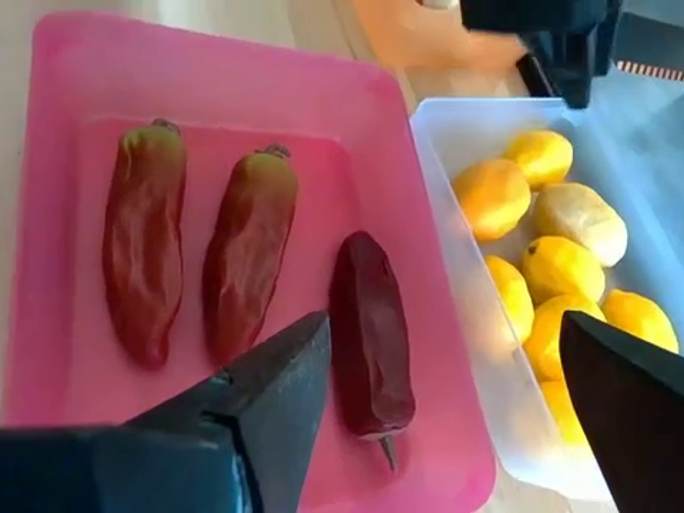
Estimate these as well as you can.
From the wrist cam's point of view, where is the pink tray located at (76, 71) relative to the gripper's aim, horizontally and vertically?
Left 17.7 centimeters, up 6.1 centimeters.
Quick check: fingertips to the pink tray located at (76, 71), along the approach axis, how far?
15.6 centimeters.
